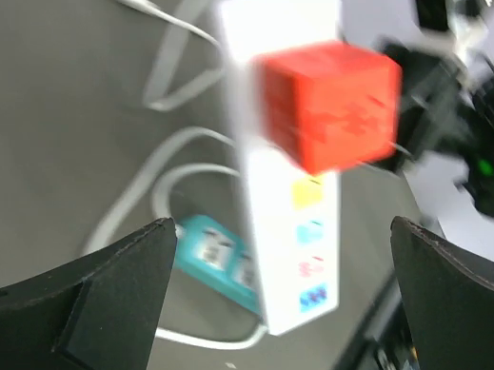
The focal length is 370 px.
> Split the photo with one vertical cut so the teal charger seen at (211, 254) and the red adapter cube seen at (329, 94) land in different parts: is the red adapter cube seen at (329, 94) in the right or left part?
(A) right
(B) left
(A)
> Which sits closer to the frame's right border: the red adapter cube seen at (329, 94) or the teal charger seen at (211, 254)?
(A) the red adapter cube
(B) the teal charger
(A)
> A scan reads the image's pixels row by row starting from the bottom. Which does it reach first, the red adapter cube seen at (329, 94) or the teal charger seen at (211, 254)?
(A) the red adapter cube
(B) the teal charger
(B)
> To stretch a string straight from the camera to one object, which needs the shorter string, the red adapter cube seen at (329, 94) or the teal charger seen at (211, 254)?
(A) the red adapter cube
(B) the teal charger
(A)
